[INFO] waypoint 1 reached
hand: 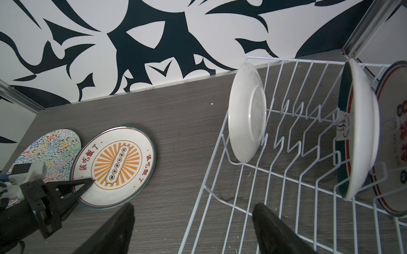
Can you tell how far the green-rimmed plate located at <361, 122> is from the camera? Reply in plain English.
The green-rimmed plate located at <361, 122> has a depth from the camera of 0.152 m.
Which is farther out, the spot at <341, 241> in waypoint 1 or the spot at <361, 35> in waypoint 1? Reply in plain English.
Measured from the camera, the farther of the spot at <341, 241> in waypoint 1 and the spot at <361, 35> in waypoint 1 is the spot at <361, 35> in waypoint 1.
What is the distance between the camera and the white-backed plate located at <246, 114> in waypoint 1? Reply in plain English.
The white-backed plate located at <246, 114> in waypoint 1 is at a depth of 0.231 m.
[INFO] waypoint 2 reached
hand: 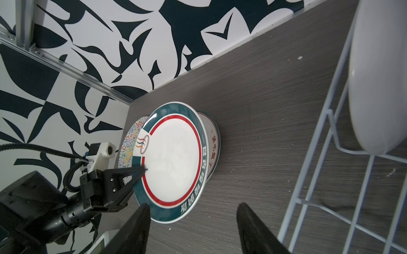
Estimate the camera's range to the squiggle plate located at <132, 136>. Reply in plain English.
The distance from the camera to the squiggle plate located at <132, 136> is 0.608 m.
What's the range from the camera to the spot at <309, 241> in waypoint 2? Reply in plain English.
The depth of the spot at <309, 241> in waypoint 2 is 0.195 m.
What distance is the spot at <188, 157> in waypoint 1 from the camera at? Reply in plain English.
Along the camera's viewing axis, the spot at <188, 157> in waypoint 1 is 0.359 m out.
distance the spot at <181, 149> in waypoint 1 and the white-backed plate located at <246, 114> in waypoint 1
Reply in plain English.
The distance separating the spot at <181, 149> in waypoint 1 and the white-backed plate located at <246, 114> in waypoint 1 is roughly 0.199 m.
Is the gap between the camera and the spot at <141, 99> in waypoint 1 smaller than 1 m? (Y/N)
Y
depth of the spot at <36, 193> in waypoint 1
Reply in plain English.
The z-distance from the camera to the spot at <36, 193> in waypoint 1 is 0.258 m.
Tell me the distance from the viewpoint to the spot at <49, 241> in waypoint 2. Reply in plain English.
The camera sees the spot at <49, 241> in waypoint 2 at a depth of 0.259 m.
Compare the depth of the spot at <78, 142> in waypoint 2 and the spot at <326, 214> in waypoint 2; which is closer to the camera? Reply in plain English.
In the comparison between the spot at <78, 142> in waypoint 2 and the spot at <326, 214> in waypoint 2, the closer to the camera is the spot at <326, 214> in waypoint 2.
